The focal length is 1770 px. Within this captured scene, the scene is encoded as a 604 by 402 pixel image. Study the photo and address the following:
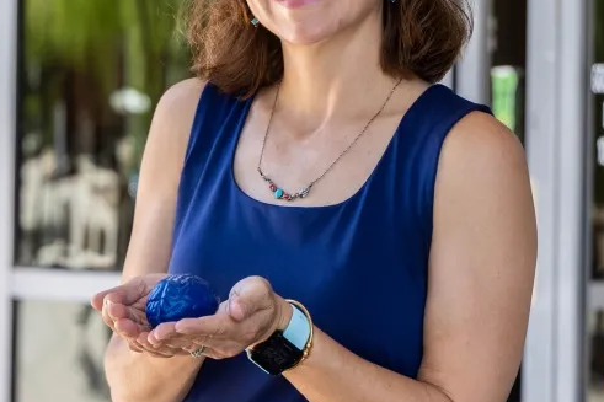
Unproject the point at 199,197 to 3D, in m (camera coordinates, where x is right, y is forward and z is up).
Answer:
(-0.10, 1.76, 0.00)

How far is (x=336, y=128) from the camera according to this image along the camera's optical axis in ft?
5.76

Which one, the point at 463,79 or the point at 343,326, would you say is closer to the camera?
the point at 343,326

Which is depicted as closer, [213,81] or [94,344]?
[213,81]

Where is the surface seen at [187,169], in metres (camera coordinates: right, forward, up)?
(-0.12, 1.80, 0.03)

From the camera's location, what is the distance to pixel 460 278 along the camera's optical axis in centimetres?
161

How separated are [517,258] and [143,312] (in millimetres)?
353

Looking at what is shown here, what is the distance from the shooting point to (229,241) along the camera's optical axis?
1696mm

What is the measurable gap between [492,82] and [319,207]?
100 inches

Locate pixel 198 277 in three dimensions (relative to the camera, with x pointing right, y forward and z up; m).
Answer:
(-0.09, 1.60, -0.07)

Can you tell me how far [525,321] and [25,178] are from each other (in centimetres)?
341

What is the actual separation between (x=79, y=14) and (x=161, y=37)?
0.26 m

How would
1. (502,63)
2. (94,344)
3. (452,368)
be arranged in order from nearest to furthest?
(452,368), (502,63), (94,344)

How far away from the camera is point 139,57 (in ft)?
15.7

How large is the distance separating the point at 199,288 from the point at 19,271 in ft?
11.5

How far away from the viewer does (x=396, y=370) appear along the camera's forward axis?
1.63m

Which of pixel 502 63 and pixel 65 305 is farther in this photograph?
pixel 65 305

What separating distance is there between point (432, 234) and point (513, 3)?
8.03ft

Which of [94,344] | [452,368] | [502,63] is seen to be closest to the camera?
[452,368]

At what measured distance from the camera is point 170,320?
1.48 metres

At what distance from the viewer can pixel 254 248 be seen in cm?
168

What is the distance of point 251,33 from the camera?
187 cm

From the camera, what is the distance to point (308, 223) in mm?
1671
